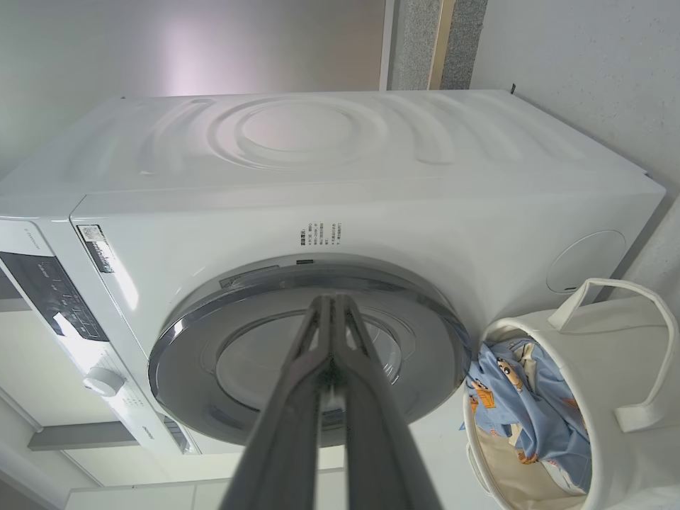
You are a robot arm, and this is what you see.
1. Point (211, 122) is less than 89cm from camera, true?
yep
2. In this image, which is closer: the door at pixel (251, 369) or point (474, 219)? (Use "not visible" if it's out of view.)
point (474, 219)
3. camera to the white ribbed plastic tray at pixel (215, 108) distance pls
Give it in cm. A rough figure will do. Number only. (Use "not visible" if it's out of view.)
not visible
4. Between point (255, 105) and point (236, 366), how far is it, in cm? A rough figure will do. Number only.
46
